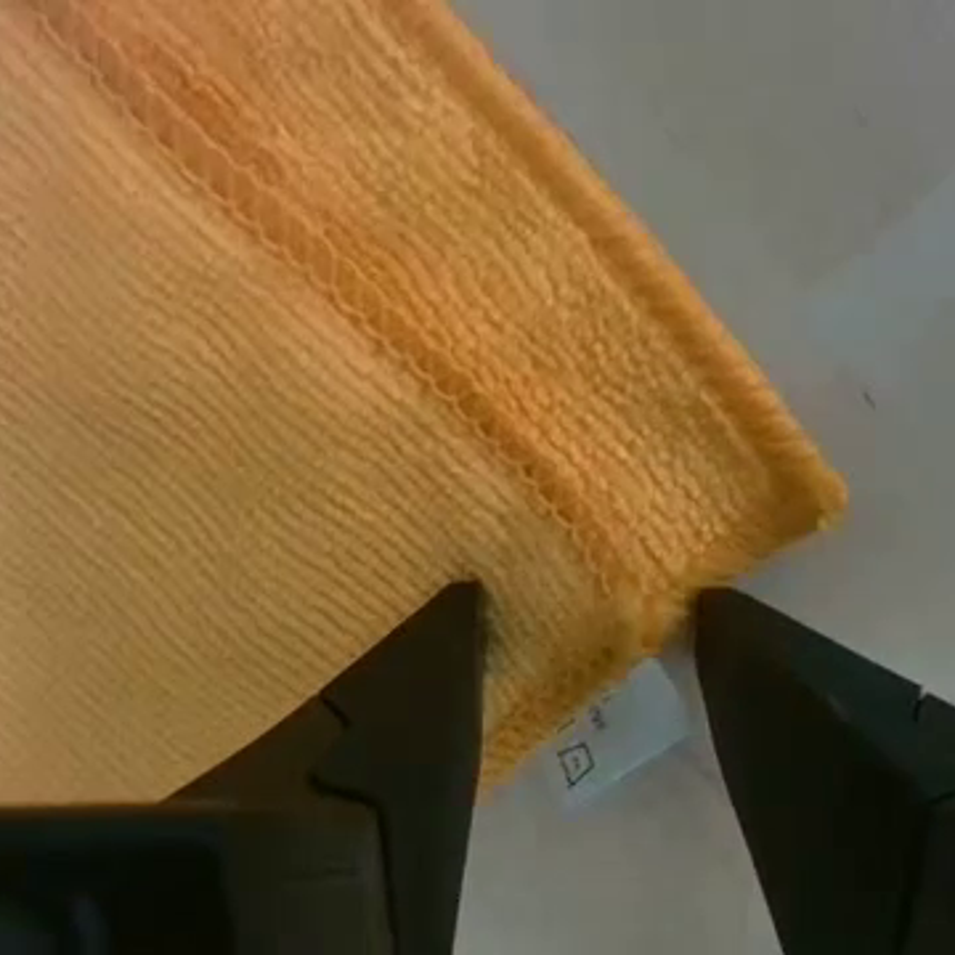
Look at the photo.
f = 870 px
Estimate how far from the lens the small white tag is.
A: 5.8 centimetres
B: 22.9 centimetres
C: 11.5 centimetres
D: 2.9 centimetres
C
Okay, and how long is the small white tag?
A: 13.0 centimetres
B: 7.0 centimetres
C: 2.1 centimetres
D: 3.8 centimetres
C
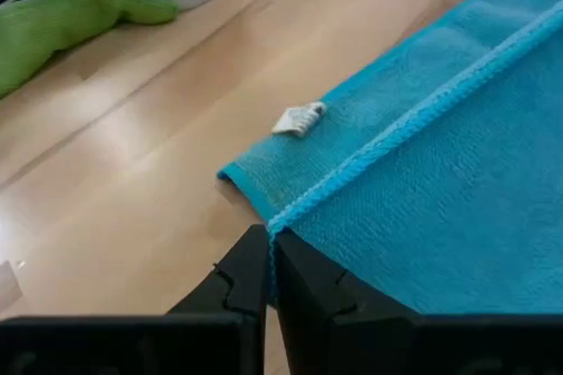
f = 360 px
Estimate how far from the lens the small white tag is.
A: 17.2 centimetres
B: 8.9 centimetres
A
